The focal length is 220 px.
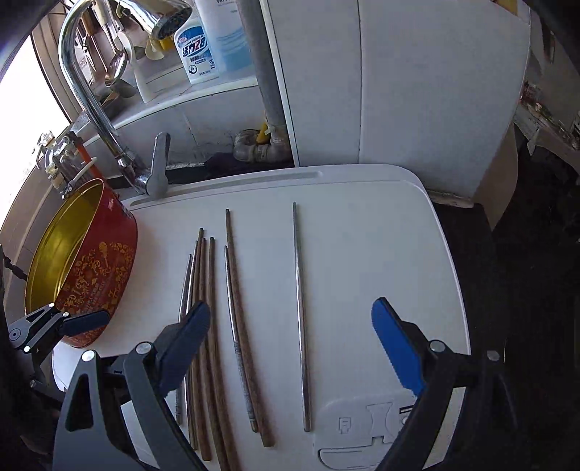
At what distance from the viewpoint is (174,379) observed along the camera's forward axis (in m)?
0.065

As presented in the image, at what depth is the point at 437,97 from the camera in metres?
0.167

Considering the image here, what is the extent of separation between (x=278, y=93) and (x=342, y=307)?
0.258 m

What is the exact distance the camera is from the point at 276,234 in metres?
0.232

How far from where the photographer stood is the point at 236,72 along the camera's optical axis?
26.4 centimetres

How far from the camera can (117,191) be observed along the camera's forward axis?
0.453 metres

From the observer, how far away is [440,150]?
0.225 m

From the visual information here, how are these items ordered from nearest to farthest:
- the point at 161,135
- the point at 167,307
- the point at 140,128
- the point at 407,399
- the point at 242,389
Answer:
the point at 407,399, the point at 242,389, the point at 167,307, the point at 161,135, the point at 140,128

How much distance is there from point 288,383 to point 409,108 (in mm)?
301

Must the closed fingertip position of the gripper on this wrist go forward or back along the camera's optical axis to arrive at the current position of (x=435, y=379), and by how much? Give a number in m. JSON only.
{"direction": "back", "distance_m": 0.079}

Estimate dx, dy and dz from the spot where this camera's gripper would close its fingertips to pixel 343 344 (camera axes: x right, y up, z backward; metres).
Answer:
(0.040, -0.047, -0.033)

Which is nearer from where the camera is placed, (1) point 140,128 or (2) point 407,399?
(2) point 407,399

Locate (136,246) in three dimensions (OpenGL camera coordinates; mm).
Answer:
(-223, -8, -260)

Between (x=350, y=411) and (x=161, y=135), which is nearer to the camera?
(x=350, y=411)

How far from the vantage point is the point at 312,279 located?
0.651 ft

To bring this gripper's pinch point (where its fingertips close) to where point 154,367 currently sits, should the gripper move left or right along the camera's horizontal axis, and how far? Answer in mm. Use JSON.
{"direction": "left", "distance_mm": 52}

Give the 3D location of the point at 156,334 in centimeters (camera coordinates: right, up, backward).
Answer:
(-14.5, -9.9, -18.7)

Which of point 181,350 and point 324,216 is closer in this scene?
point 181,350

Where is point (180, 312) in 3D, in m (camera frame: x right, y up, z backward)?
(-0.114, -0.073, -0.197)

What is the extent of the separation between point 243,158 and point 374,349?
1.080 ft

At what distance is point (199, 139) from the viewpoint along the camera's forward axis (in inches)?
14.60

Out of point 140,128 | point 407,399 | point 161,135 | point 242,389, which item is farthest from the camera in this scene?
point 140,128

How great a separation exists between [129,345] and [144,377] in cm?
20.5

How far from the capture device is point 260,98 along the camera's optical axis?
11.15 inches

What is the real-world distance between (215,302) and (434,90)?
1.055 feet

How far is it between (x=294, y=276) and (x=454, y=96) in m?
0.267

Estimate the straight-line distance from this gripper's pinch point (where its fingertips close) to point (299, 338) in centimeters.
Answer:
5.9
